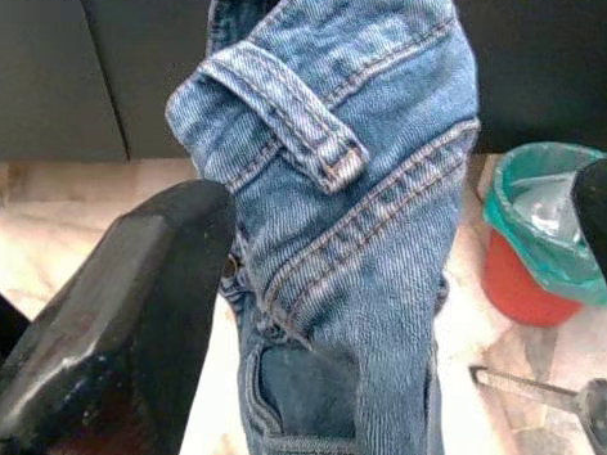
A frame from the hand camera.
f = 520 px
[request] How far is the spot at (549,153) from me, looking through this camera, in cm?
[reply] 81 centimeters
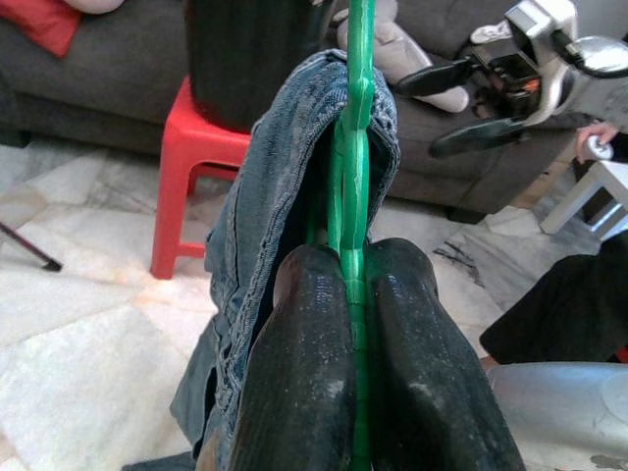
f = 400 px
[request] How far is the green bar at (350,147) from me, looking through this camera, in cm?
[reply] 9 centimeters
